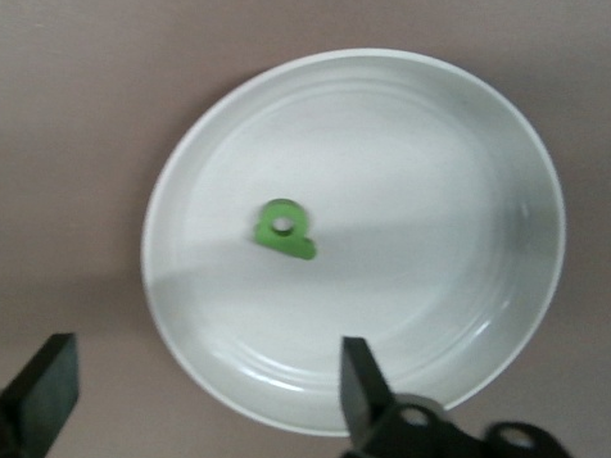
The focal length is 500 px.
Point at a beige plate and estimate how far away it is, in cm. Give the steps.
Location: (475, 119)
Endpoints: (145, 294), (560, 185)
Apparent span = sqrt((560 - 145)^2 + (294 - 185)^2) = 429 px
True span: about 19.7 cm
Distance from the camera = focal length * true span / apparent span = 500 * 19.7 / 429 = 23.0 cm
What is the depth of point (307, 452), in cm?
29.1
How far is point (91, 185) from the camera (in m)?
0.247
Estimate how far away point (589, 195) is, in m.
0.252
